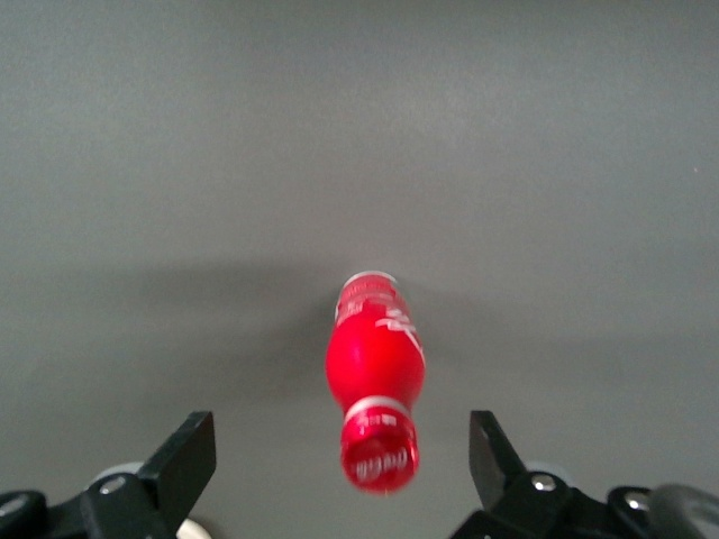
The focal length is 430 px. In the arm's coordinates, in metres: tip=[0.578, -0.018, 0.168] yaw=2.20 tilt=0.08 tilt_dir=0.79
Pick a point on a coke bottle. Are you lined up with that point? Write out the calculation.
Coke bottle: at (374, 380)
Spot straight below the gripper: (339, 395)
Gap right in the picture ≈ 0.013 m
Gap up in the picture ≈ 0.006 m
Picture right, in the arm's axes = (cos(yaw), sin(yaw)) = (cos(2.20), sin(2.20)) = (-0.589, 0.808)
Picture up, in the arm's axes = (-sin(yaw), cos(yaw)) = (-0.808, -0.589)
Move = gap right · picture right + gap up · picture up = 0.013 · (-0.589, 0.808) + 0.006 · (-0.808, -0.589) = (-0.013, 0.007) m
Target = tip + move = (0.578, -0.018) + (-0.013, 0.007) = (0.565, -0.011) m
Length of the move = √((-0.013)² + 0.007²) = 0.015 m
Lined up (within 0.02 m)? 0.015 < 0.02, so yes
